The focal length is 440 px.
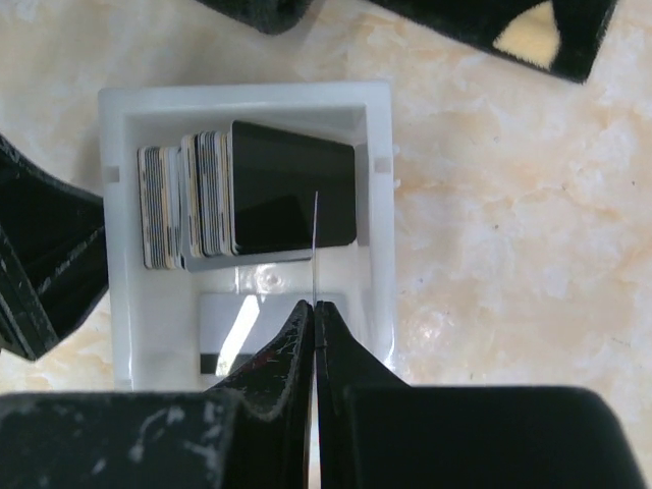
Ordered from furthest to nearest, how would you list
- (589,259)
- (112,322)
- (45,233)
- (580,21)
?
(589,259) → (580,21) → (112,322) → (45,233)

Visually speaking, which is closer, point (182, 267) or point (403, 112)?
point (182, 267)

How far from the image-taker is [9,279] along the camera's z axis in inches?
5.47

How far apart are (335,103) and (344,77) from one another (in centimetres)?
8.5

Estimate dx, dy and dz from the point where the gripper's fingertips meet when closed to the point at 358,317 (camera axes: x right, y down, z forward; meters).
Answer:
(0.022, 0.022, 0.113)

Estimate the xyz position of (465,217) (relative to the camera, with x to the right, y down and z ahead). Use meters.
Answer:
(0.082, -0.016, 0.260)

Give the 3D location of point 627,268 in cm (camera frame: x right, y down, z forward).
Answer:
(18.2, 1.4, 26.2)

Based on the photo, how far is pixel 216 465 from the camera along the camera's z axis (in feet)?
0.103

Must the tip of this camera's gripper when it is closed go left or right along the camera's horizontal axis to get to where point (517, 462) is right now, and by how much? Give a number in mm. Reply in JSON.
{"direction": "right", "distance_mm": 16}

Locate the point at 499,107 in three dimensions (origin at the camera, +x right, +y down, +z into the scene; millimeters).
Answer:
(102, -81, 258)

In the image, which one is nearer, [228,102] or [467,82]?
[228,102]

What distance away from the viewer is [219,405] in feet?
0.110

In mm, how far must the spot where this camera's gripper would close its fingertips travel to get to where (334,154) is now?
82

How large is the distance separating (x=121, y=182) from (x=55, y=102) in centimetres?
11.8

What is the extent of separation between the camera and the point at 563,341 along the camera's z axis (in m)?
0.264

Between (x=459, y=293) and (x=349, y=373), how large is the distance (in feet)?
0.633

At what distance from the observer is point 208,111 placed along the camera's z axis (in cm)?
18.2

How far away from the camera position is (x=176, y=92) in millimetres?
181

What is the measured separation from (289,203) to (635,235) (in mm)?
213

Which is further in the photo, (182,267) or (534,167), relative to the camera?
(534,167)

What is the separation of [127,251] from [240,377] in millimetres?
124

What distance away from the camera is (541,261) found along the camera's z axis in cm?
26.2

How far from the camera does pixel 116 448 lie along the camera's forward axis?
0.031m

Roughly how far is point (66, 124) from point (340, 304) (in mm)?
192

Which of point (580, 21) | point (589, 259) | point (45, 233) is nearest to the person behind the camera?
point (45, 233)

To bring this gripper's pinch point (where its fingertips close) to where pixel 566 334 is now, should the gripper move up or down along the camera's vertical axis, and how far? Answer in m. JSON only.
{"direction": "down", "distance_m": 0.033}

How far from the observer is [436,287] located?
0.262 meters
